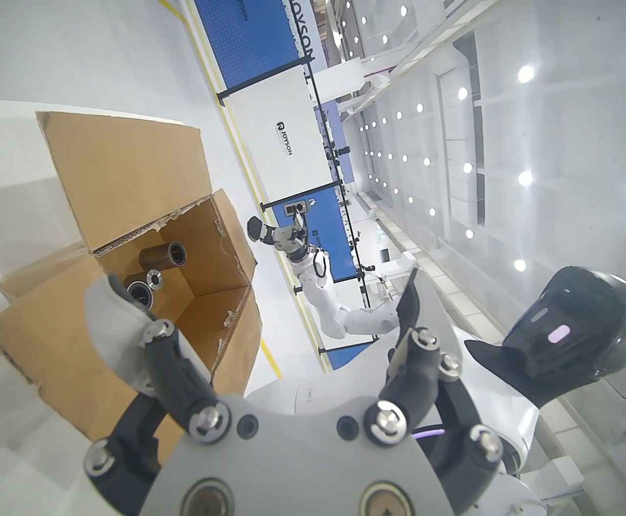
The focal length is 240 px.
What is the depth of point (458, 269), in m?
6.008
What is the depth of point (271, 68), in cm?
248.9
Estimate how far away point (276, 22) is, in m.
2.279
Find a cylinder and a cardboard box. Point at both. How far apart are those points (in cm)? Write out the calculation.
Cylinder: at (170, 255), depth ~ 45.4 cm
Cardboard box: at (135, 182), depth ~ 25.9 cm
Offset across the image ~ 10.2 cm
Depth offset = 45.4 - 25.9 = 19.5 cm
Straight-line distance = sqrt(offset across the image**2 + depth offset**2) = sqrt(10.2**2 + 19.5**2) = 22.0 cm
